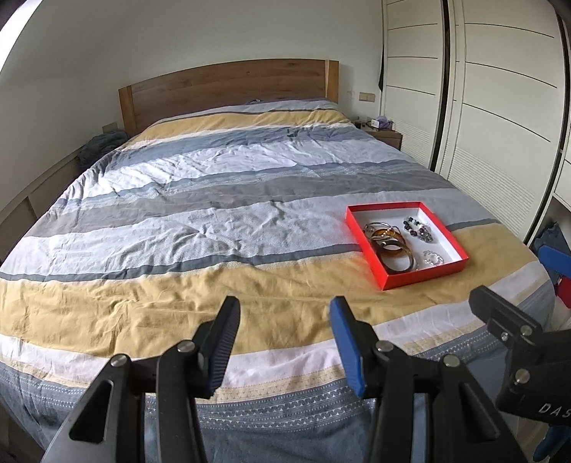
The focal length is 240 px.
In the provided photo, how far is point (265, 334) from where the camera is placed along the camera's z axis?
297 millimetres

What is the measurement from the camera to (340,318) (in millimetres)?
100

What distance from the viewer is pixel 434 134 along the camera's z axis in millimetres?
1385

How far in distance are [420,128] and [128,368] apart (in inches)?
80.21

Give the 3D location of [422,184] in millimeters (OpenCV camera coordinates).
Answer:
(452, -159, 681)

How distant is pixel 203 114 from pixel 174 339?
1.535 meters

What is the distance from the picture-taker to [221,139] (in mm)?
1145

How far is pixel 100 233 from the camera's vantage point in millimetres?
498

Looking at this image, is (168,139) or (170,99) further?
(170,99)

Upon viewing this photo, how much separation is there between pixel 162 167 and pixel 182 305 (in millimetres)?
741

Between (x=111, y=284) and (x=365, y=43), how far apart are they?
2437mm

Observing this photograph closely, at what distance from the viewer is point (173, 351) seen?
0.070 m

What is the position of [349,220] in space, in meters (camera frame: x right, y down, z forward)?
(0.136, -0.024, 0.489)

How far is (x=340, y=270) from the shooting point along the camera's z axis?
1.314 feet

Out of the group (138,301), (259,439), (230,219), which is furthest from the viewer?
(230,219)

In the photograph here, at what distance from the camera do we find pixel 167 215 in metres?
0.553

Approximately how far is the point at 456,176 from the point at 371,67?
4.236 ft

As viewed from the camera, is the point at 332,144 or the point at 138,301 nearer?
the point at 138,301

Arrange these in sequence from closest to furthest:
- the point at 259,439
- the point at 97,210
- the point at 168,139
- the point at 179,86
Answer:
the point at 259,439 → the point at 97,210 → the point at 168,139 → the point at 179,86

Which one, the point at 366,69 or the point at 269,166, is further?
the point at 366,69

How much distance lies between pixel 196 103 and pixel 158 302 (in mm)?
1794

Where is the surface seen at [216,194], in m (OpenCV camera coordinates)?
(-0.190, -0.101, 0.625)

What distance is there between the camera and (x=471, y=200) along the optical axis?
0.612 metres
